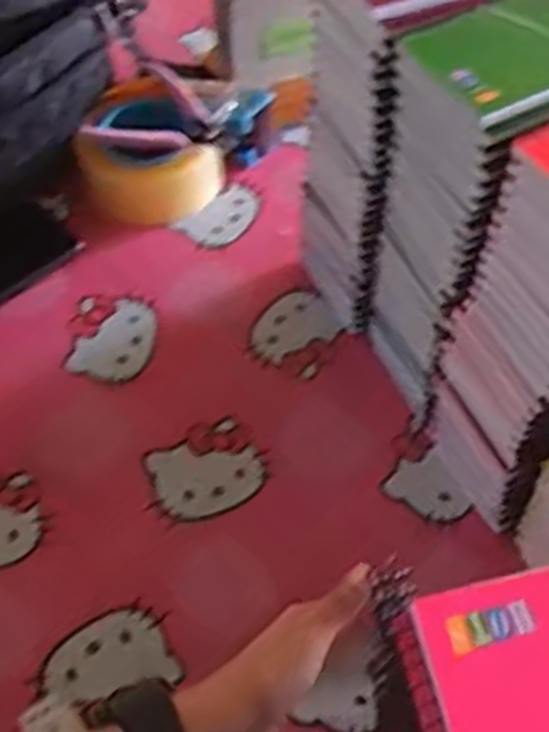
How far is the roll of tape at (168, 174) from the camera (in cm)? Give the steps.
Endpoints: (105, 93), (208, 204)
Actual size: about 13.3 cm
Size in pixels = sqrt((208 - 105)^2 + (204 - 93)^2) = 151 px
Focal length: about 940 px
Distance = focal length * actual size / size in pixels = 940 * 13.3 / 151 = 82.8 cm
